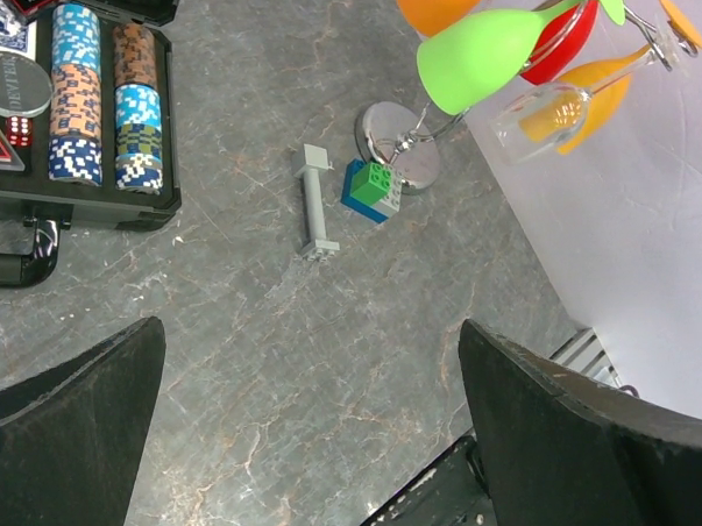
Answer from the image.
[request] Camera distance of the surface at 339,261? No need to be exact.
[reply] 601mm.
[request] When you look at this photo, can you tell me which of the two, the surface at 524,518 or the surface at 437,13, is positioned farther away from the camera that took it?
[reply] The surface at 437,13.
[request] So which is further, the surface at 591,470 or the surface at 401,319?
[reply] The surface at 401,319.
